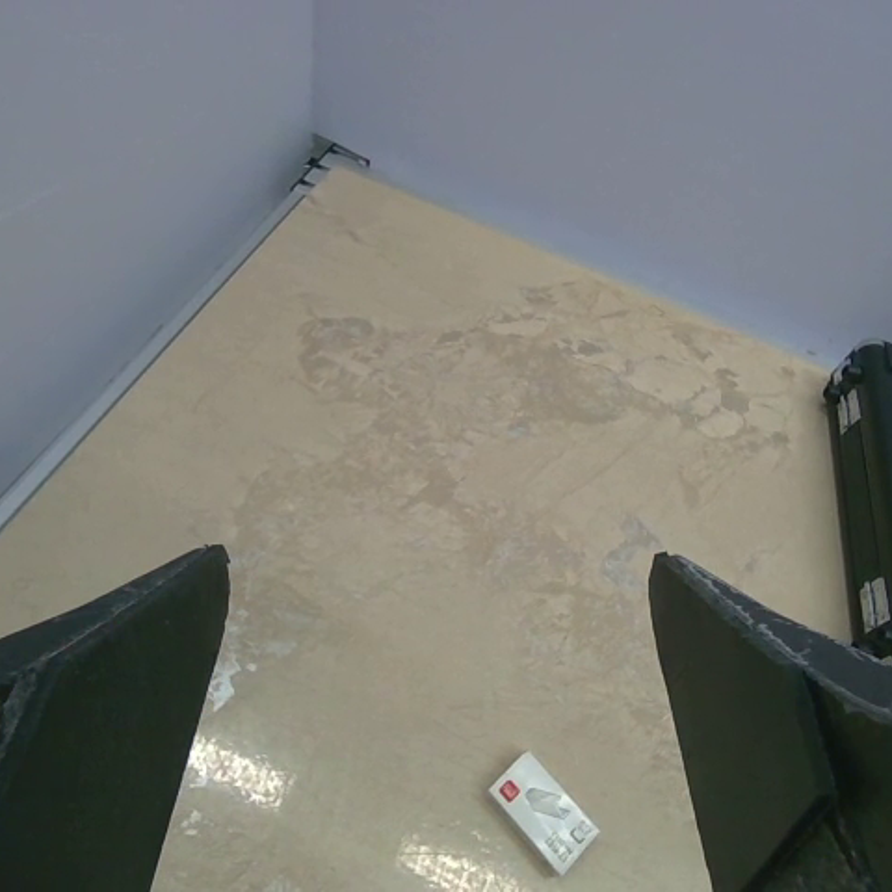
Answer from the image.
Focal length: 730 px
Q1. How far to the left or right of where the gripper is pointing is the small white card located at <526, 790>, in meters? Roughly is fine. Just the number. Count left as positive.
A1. -0.03

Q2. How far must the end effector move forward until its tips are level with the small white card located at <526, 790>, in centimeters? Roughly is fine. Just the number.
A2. 4

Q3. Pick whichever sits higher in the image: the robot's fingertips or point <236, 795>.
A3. the robot's fingertips

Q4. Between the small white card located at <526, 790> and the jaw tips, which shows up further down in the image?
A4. the small white card located at <526, 790>

